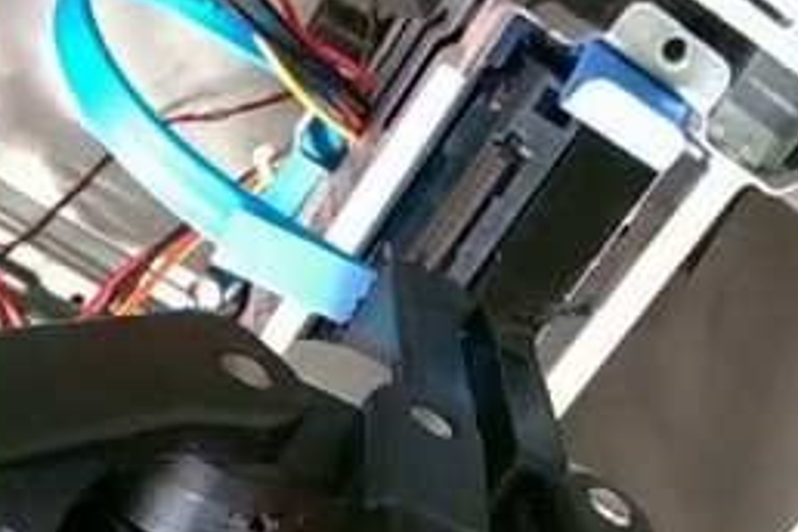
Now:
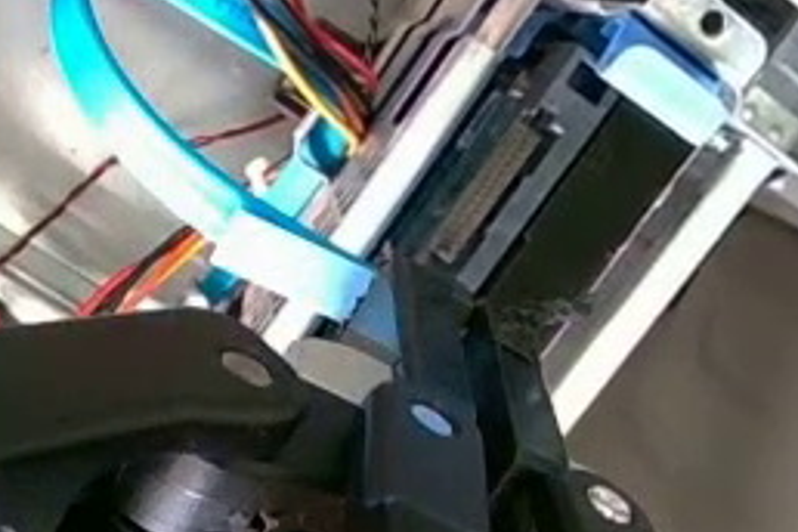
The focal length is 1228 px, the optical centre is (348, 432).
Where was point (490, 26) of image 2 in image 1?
[470, 38]
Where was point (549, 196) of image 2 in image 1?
[519, 215]
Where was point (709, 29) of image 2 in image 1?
[672, 56]
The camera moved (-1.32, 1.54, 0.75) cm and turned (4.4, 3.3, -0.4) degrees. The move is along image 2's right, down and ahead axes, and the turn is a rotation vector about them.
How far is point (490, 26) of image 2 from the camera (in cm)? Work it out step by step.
Match in image 1: (470, 38)
Lens distortion: small
Corrected for the turn = (470, 38) rotated by (-4.4, -3.3, 0.4) degrees = (399, 142)
Parallax in y = 142 - 26 = 116 px
Pixels from centre = 142 - 432 = -290 px
Depth = (focal length * move down - pixels from centre * move ahead) / parallax = (1228 * 1.54 - (-290) * 0.75) / 116 = (1891.12 - (-217.5)) / 116 = 2108.62 / 116 = 18.2 cm
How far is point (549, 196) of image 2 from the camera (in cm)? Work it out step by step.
Match in image 1: (519, 215)
Lens distortion: small
Corrected for the turn = (519, 215) rotated by (-4.4, -3.3, 0.4) degrees = (447, 313)
Parallax in y = 313 - 196 = 117 px
Pixels from centre = 313 - 432 = -119 px
Depth = (focal length * move down - pixels from centre * move ahead) / parallax = (1228 * 1.54 - (-119) * 0.75) / 117 = (1891.12 - (-89.25)) / 117 = 1980.37 / 117 = 16.9 cm
